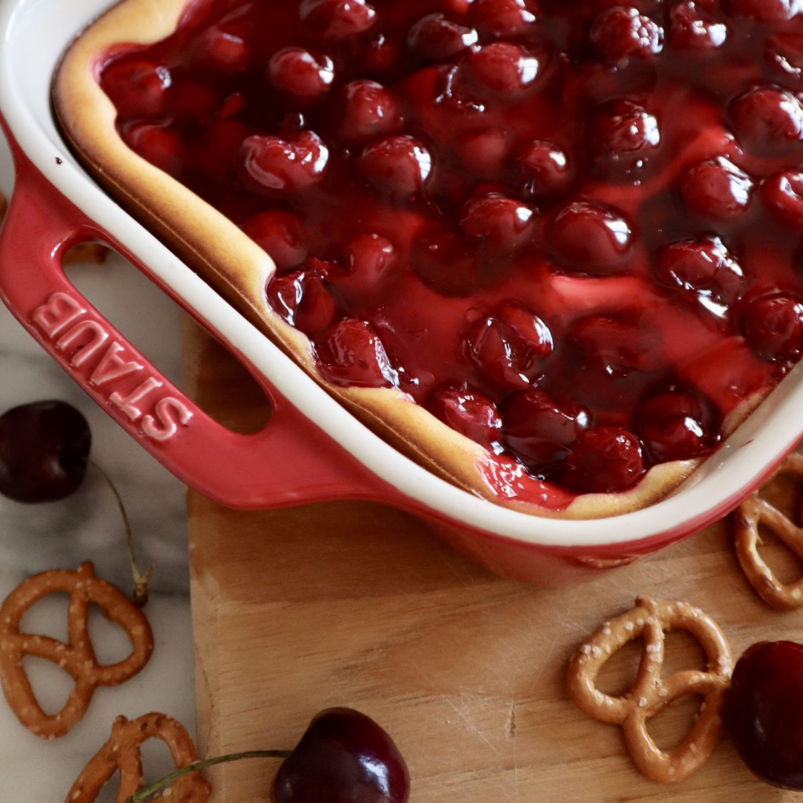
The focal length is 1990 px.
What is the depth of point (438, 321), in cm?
43.1
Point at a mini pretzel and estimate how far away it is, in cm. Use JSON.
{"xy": [656, 685], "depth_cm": 41.3}
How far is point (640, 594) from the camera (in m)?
0.429
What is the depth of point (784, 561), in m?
0.434
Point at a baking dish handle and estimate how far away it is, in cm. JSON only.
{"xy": [143, 386], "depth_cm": 40.1}
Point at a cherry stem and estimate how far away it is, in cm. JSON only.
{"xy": [185, 770], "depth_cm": 39.8}
